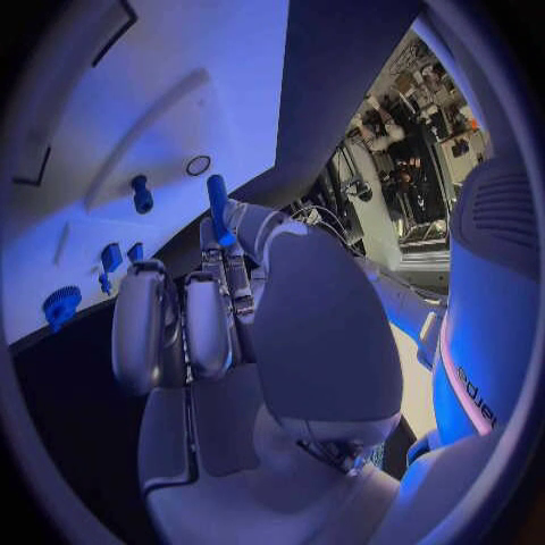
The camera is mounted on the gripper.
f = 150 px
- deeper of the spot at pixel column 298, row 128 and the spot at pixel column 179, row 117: the spot at pixel column 298, row 128
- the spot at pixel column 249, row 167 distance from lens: 177 mm
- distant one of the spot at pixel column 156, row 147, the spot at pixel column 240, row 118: the spot at pixel column 240, row 118
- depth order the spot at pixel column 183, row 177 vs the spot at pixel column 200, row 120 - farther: the spot at pixel column 183, row 177
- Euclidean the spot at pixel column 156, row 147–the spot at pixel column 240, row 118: 67 mm
